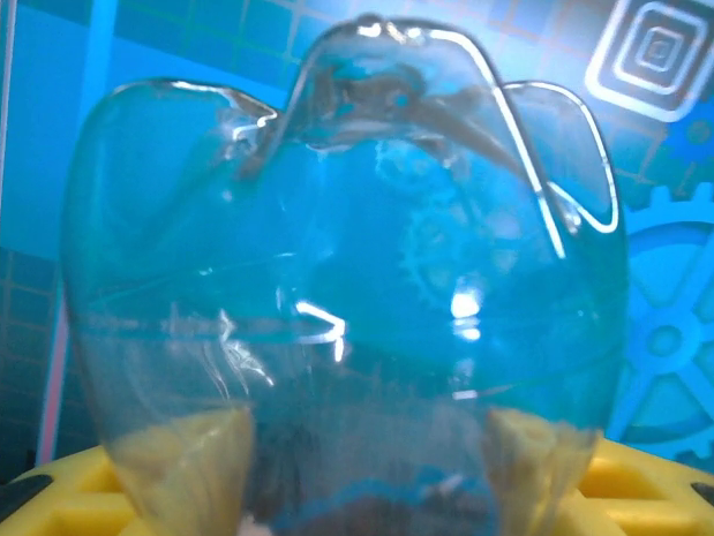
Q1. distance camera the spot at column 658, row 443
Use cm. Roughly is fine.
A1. Its depth is about 44 cm.

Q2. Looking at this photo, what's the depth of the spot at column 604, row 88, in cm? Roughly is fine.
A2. It's about 35 cm away.

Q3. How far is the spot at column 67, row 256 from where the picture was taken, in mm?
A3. It's roughly 367 mm from the lens.

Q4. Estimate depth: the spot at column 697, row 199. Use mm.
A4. It's 373 mm away.

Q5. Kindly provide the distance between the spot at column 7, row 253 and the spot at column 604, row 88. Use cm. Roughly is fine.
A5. The distance is about 51 cm.

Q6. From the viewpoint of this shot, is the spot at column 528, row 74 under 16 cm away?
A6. No

